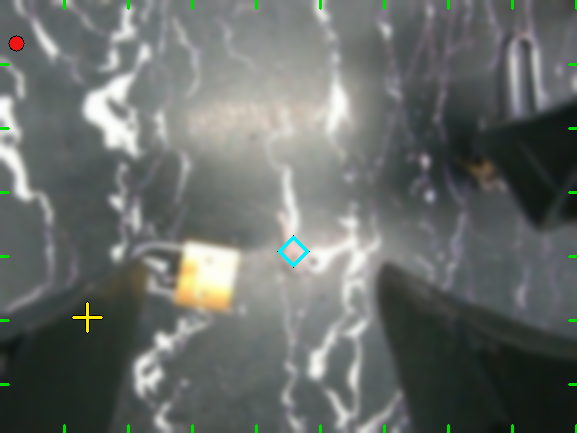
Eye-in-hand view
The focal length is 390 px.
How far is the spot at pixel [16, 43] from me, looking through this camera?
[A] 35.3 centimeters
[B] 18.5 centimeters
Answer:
B
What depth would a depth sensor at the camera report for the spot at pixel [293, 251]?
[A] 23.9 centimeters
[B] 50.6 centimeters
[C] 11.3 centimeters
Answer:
A
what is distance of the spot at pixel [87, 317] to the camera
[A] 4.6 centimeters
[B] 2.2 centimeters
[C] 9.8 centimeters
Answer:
C
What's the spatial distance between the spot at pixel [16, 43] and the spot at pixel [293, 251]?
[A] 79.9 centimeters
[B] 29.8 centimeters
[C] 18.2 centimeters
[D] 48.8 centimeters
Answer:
C
